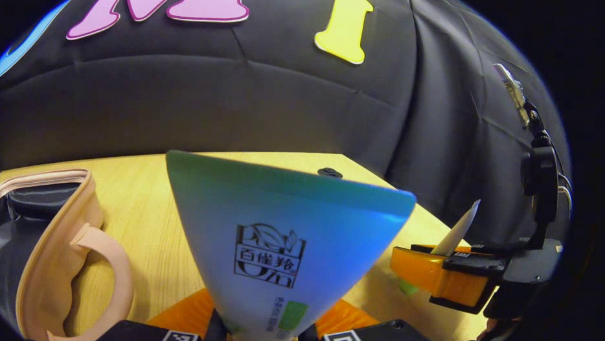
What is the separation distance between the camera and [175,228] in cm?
20.2

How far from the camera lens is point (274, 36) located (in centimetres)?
33.7

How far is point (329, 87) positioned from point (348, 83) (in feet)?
0.20

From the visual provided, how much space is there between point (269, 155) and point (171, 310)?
0.43 meters

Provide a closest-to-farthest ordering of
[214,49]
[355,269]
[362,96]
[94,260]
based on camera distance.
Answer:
[355,269], [94,260], [214,49], [362,96]

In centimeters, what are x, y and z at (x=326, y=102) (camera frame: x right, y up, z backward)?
(6.3, 19.0, -48.5)

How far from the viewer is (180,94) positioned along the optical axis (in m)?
0.32

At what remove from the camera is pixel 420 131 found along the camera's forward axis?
25.52 inches

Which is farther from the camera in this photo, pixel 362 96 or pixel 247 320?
pixel 362 96

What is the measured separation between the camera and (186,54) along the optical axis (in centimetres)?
28.0

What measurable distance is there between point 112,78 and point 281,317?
45.3cm

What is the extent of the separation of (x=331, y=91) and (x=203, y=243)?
498 mm

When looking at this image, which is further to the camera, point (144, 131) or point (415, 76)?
point (415, 76)

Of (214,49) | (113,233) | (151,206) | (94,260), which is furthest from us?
(214,49)

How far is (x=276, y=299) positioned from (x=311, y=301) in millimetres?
11

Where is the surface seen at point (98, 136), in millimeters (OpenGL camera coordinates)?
(-406, 99, -267)

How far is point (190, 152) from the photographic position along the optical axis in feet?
1.32

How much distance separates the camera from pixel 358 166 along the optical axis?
22.07 inches

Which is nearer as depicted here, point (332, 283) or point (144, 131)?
point (332, 283)

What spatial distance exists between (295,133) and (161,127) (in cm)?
30.7

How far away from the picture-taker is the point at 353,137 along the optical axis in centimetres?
59.0

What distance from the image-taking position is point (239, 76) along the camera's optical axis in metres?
0.36

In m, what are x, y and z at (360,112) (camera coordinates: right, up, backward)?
(0.168, 0.185, -0.551)
